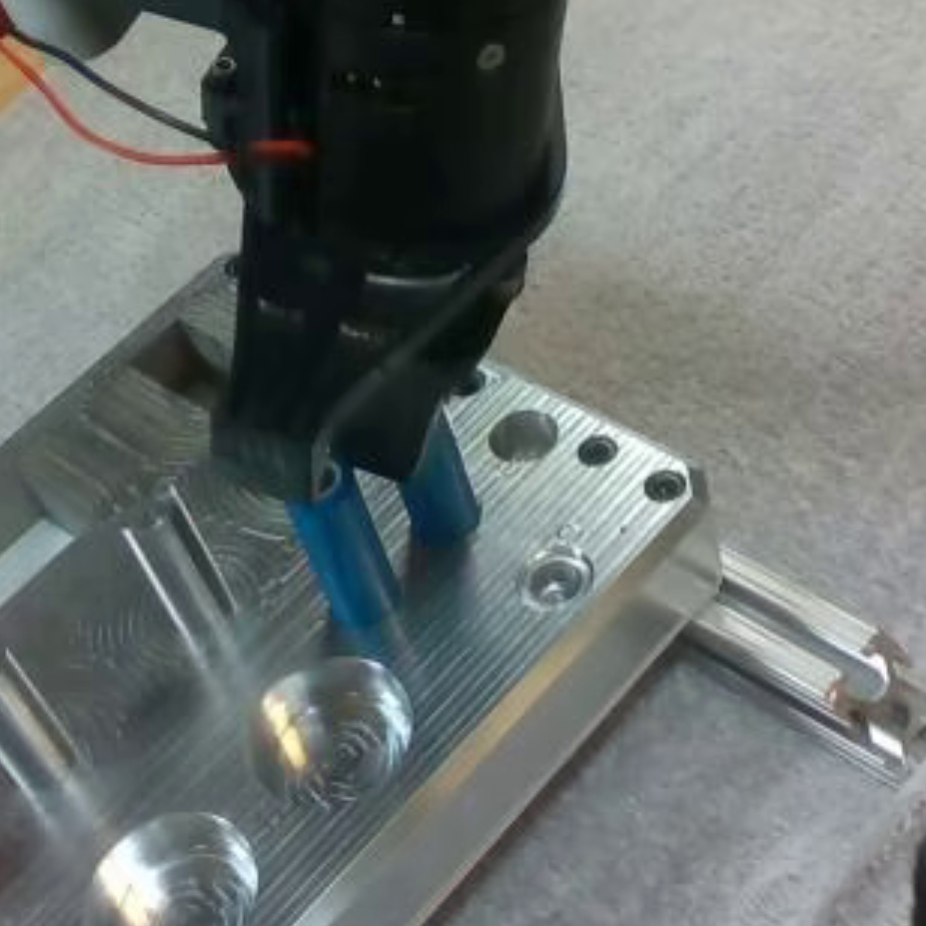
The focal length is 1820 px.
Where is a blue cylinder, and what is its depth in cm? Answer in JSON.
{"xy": [337, 528], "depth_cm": 41.3}
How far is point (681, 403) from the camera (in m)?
0.535
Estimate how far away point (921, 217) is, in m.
0.559
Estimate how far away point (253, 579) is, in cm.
45.8
